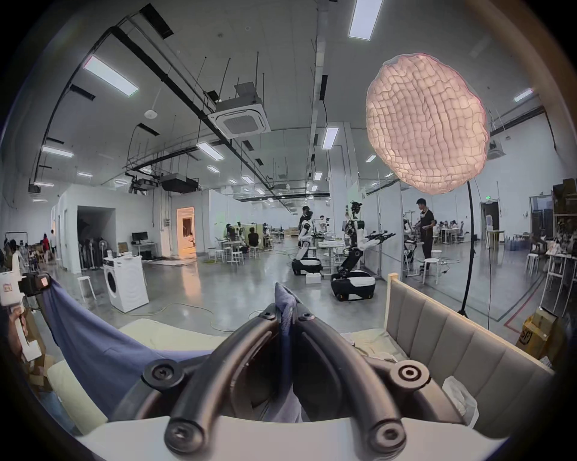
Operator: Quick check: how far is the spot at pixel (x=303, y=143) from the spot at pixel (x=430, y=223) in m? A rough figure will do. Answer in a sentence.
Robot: In the real scene, the spot at pixel (x=303, y=143) and the spot at pixel (x=430, y=223) are separated by 6.2 m, point to point.
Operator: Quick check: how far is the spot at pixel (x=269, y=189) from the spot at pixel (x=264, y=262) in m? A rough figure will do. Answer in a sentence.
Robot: In the real scene, the spot at pixel (x=269, y=189) and the spot at pixel (x=264, y=262) are separated by 3.7 m, point to point.
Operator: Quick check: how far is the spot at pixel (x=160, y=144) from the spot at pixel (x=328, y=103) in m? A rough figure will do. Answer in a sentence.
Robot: In the real scene, the spot at pixel (x=160, y=144) and the spot at pixel (x=328, y=103) are separated by 7.0 m, point to point.
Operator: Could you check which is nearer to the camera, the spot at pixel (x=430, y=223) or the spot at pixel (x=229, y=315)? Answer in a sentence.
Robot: Comparing the spot at pixel (x=430, y=223) with the spot at pixel (x=229, y=315), the nearer to the camera is the spot at pixel (x=229, y=315).
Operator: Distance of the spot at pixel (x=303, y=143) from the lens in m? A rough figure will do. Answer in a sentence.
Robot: From the viewpoint of this photo, the spot at pixel (x=303, y=143) is 7.1 m away.
